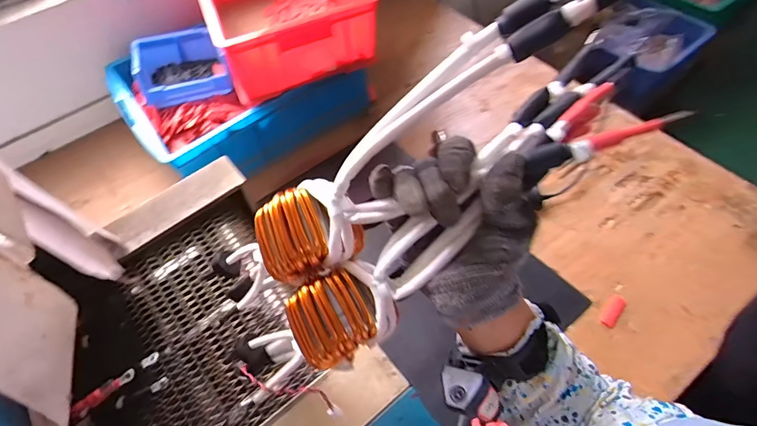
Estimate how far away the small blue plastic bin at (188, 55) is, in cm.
88.1
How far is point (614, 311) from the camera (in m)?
0.694
